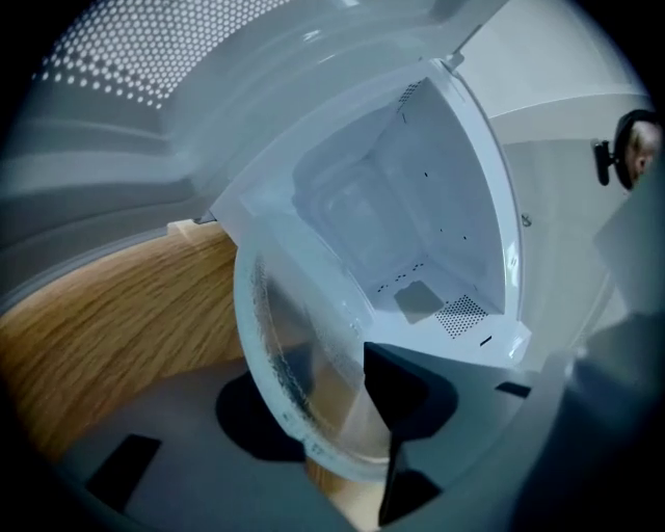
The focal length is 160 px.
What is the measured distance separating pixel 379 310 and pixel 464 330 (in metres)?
0.17

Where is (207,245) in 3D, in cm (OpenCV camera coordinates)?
(-10.2, -1.8, 10.7)

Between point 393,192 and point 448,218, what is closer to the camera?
point 448,218

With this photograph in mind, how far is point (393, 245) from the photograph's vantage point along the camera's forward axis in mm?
352

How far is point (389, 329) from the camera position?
0.26 meters

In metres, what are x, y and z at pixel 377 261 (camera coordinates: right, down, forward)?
(0.109, -0.014, 0.371)

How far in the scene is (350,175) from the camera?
0.30m

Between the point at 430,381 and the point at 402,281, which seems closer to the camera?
the point at 430,381

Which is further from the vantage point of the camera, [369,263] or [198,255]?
[369,263]

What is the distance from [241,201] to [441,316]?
0.29 metres

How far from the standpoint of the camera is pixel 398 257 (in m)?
0.36

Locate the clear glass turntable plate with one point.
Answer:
[302, 334]

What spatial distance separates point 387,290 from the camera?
1.156ft

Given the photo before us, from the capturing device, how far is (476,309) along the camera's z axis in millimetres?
178

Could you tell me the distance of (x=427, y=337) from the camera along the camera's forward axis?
0.20m

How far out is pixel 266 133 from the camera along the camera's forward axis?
6.9cm

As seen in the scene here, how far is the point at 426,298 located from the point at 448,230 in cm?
12.8

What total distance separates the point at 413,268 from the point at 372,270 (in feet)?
0.32
